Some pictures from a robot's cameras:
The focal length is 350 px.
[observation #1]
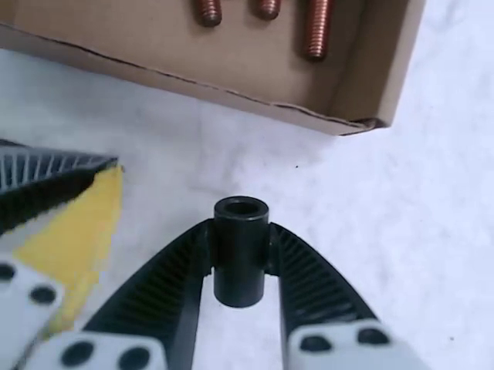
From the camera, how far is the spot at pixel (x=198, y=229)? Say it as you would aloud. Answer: One hundred twenty-six millimetres
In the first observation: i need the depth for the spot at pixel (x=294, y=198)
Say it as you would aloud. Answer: One hundred fifty-three millimetres
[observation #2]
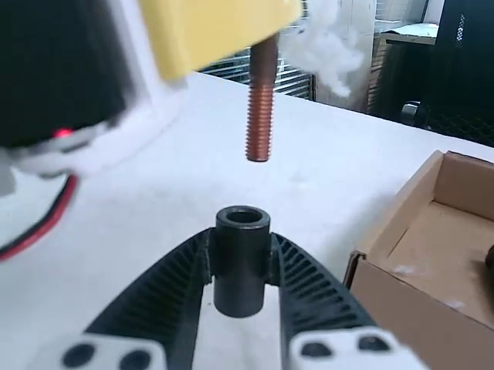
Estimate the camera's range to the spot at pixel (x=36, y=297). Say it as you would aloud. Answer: One hundred seventy-seven millimetres
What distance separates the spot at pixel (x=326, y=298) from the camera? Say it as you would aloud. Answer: Ninety-three millimetres
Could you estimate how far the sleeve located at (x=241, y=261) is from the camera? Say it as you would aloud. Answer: One hundred twenty-two millimetres
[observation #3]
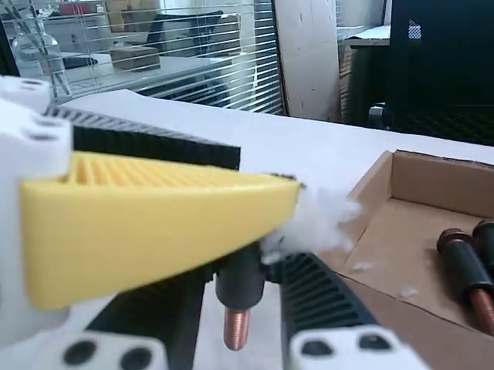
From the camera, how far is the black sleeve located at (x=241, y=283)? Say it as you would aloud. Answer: One hundred twenty-two millimetres
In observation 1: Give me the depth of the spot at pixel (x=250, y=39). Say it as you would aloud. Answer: One hundred forty-eight millimetres
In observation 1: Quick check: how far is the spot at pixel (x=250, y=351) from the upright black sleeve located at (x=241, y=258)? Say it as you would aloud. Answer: Fifty-seven millimetres
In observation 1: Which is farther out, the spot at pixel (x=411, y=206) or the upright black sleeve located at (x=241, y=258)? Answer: The spot at pixel (x=411, y=206)
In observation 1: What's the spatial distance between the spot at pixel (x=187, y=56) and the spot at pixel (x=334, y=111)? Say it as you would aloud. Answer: Sixty-six millimetres
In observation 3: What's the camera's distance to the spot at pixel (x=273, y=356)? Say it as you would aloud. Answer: One hundred seventy millimetres
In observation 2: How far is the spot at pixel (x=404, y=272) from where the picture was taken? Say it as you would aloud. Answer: Two hundred millimetres
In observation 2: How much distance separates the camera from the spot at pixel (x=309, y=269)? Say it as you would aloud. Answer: One hundred seven millimetres
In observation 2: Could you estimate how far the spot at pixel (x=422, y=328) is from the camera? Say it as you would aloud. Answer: One hundred fifty millimetres
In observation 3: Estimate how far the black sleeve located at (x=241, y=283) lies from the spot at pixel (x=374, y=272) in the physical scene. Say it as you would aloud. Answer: One hundred twenty-two millimetres
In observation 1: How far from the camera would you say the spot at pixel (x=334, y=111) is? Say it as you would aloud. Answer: One hundred forty-nine millimetres
